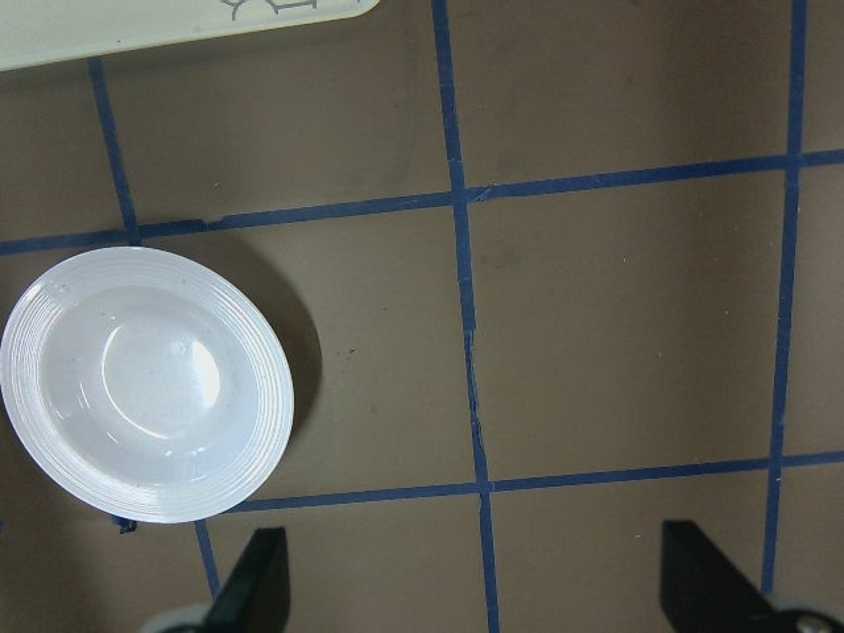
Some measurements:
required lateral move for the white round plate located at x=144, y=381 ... Left.
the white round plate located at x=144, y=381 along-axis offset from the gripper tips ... 32.5 cm.
